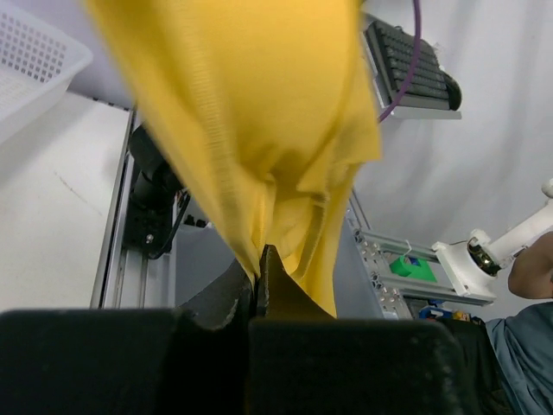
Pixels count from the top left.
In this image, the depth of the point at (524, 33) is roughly 851 mm.
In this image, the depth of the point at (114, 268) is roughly 458 mm.
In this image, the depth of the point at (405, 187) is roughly 1227 mm.
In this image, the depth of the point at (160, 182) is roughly 472 mm.
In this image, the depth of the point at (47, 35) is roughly 558 mm.
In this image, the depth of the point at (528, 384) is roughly 745 mm.
